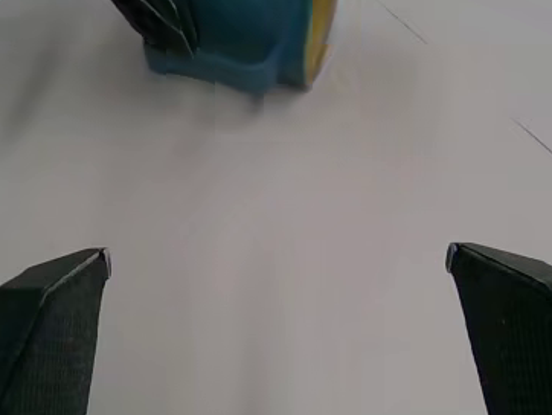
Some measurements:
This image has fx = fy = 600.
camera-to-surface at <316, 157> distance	29.3cm
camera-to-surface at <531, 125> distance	31.4cm
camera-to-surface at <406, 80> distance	33.2cm
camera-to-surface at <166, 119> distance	30.5cm
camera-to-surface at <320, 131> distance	30.5cm
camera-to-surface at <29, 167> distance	27.9cm
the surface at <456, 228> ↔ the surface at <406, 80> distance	10.1cm
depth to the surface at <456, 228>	26.9cm
